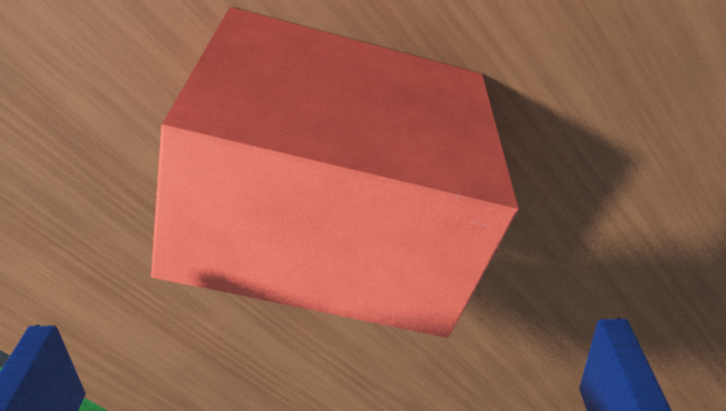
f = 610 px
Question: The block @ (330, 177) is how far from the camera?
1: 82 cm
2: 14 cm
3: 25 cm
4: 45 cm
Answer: 2

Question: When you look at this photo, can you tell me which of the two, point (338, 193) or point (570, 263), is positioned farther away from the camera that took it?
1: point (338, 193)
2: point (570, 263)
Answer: 2

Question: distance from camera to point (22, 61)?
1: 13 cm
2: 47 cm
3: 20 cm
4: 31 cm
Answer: 3

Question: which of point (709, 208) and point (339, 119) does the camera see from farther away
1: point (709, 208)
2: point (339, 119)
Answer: 1

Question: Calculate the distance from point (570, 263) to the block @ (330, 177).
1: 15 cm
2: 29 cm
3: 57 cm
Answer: 1

